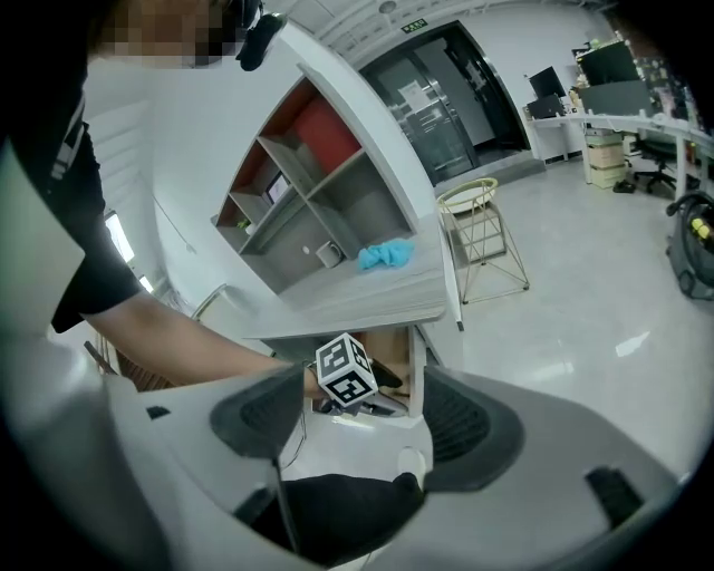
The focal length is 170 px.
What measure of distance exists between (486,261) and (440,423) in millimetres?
1446

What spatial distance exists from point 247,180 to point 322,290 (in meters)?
0.632

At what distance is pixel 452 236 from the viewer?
1.689 m

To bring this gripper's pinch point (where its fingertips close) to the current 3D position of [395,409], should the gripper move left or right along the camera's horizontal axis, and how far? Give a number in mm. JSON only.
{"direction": "right", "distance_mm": 69}

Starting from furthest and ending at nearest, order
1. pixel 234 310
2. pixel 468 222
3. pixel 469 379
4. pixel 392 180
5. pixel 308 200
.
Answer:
pixel 234 310 → pixel 468 222 → pixel 308 200 → pixel 392 180 → pixel 469 379

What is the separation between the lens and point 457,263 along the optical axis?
1334 mm

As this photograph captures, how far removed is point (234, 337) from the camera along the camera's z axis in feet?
4.157

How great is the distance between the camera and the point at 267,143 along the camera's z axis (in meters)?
0.418

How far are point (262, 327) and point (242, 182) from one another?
67.2cm

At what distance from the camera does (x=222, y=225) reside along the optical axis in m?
0.788

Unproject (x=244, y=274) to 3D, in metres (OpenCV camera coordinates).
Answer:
(-0.981, -0.094, 1.249)

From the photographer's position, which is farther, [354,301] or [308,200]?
[308,200]

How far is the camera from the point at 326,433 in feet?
2.888

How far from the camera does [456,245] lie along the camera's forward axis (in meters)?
1.513

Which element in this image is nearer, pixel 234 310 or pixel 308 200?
pixel 308 200

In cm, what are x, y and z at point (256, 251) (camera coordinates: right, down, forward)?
(-65.4, -21.4, 93.2)

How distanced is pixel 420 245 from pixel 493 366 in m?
0.742

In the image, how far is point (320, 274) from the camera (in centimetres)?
75.1

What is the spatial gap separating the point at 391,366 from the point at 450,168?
331.7cm

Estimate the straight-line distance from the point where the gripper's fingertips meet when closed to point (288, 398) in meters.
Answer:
0.047

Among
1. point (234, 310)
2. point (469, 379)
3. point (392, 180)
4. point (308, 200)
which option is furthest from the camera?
point (234, 310)

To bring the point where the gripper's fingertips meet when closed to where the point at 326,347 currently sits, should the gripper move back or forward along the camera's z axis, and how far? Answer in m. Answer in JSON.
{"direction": "forward", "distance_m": 0.162}

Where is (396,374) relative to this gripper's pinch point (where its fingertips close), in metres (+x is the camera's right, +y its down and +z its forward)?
(0.090, 0.158, 0.265)

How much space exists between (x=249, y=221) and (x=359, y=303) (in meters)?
0.757

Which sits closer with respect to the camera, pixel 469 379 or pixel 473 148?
pixel 469 379

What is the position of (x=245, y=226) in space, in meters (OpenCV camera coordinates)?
(-0.584, -0.299, 0.728)

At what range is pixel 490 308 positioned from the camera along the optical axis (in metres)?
0.877
